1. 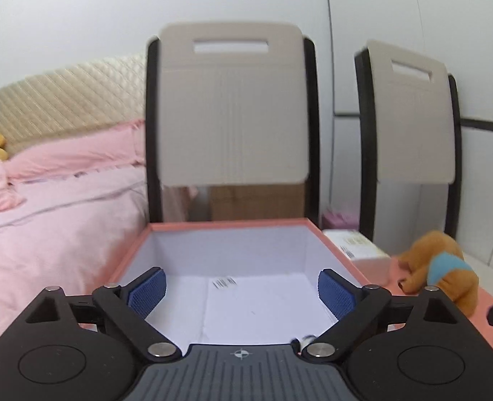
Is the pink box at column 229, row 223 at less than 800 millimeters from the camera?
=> yes
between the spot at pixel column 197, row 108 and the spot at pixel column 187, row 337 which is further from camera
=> spot at pixel column 197, row 108
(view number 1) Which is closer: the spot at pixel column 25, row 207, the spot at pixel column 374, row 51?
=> spot at pixel column 25, row 207
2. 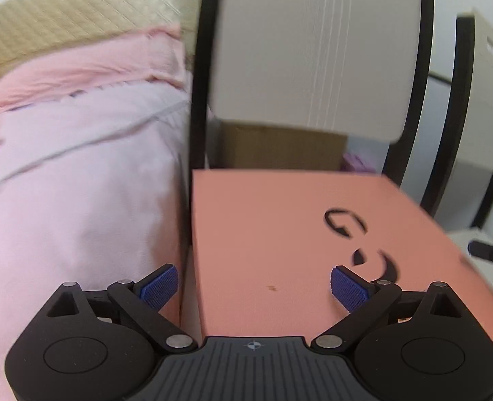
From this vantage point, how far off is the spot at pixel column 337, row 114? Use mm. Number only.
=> 314
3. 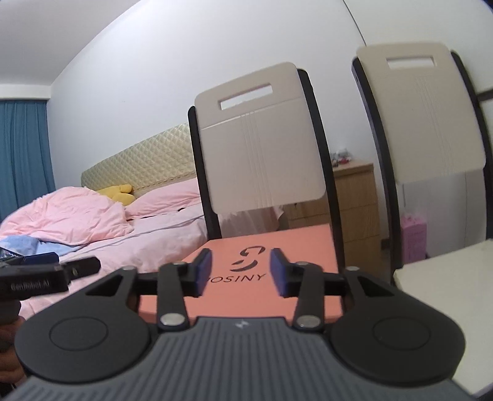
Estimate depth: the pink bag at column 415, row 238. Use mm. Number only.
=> 864
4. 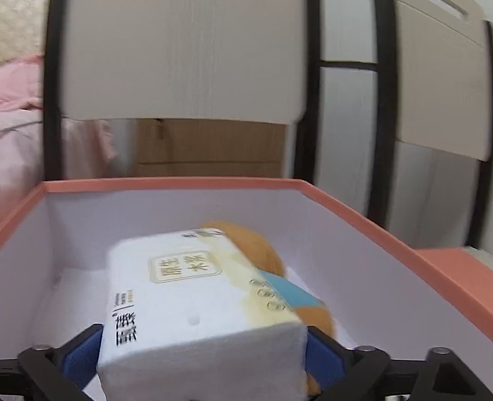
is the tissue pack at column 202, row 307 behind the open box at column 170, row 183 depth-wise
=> no
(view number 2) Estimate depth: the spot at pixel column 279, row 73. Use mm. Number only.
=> 282
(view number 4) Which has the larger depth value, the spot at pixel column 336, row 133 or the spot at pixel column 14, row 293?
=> spot at pixel column 336, row 133
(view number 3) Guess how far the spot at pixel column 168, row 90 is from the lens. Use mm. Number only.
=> 1530
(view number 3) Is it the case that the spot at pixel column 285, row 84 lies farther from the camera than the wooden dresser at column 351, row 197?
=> no
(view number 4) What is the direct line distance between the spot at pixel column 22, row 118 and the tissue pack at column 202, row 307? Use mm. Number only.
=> 460
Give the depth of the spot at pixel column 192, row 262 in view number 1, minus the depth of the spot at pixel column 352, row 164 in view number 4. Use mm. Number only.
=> -622
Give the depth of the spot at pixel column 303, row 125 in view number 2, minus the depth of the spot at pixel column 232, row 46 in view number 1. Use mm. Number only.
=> -163
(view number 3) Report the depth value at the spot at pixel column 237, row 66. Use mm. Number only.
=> 1342
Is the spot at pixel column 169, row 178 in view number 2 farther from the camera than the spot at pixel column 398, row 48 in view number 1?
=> no
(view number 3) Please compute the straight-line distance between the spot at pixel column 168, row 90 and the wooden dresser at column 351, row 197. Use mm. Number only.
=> 1434
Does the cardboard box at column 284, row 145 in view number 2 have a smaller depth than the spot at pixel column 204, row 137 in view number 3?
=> no
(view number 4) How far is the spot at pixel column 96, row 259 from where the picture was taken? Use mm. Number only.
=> 358
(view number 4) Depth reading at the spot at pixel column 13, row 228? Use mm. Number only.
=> 225
